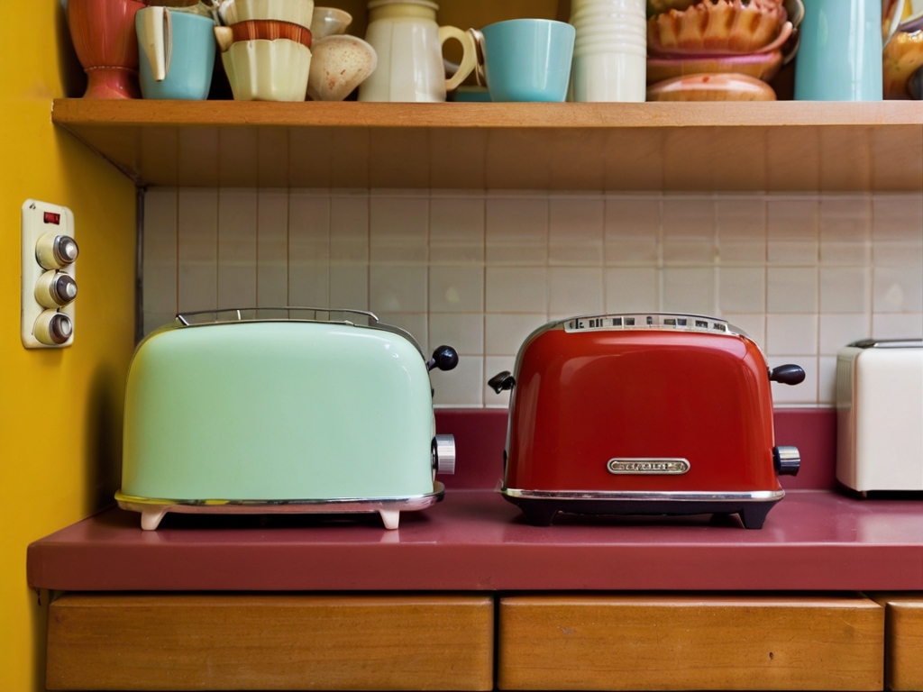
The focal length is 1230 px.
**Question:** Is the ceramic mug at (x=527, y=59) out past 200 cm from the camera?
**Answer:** nope

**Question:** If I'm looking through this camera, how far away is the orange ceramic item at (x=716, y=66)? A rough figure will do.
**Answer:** around 124 cm

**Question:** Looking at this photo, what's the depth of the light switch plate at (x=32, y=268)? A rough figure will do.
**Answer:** around 112 cm

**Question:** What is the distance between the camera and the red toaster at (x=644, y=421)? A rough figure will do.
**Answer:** around 117 cm

